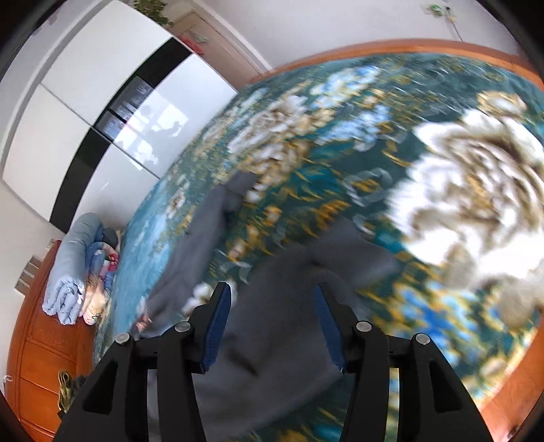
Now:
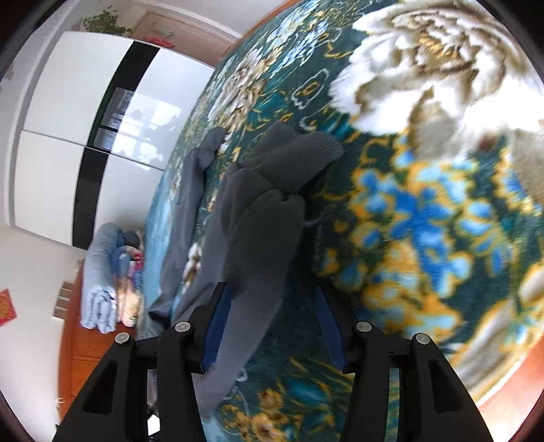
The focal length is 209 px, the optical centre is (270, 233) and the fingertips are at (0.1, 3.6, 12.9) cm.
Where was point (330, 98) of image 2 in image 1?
[386, 207]
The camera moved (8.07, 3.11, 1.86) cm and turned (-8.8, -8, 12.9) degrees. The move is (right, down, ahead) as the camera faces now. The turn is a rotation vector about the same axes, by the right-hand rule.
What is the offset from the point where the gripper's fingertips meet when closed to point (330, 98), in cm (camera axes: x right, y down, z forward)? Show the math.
Match in image 1: (386, 207)
Lens distortion: too large to triangulate
Depth: about 14.2 cm
Right of the camera: about 5.0 cm
Down from the camera: about -11.2 cm
From the fingertips = (right, down, depth) - fingertips = (5.0, -11.2, 14.2) - (0.1, 3.6, 12.9) = (4.9, -14.8, 1.3) cm
Between the fingers? no
